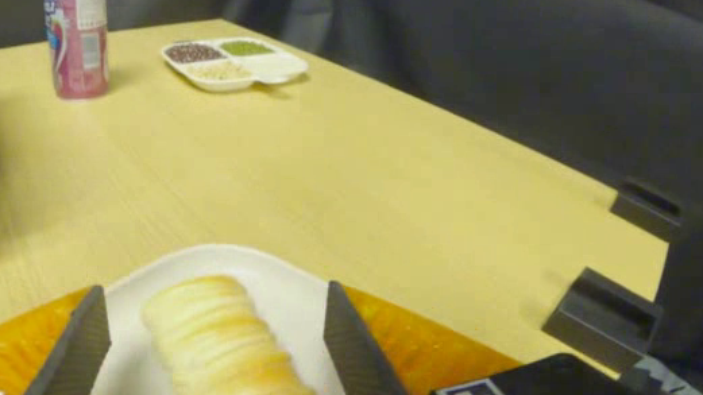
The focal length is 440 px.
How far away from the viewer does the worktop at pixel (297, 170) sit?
roughly 34.1 cm
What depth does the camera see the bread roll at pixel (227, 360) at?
roughly 16.2 cm
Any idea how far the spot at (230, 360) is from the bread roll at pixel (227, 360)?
roughly 0.1 cm
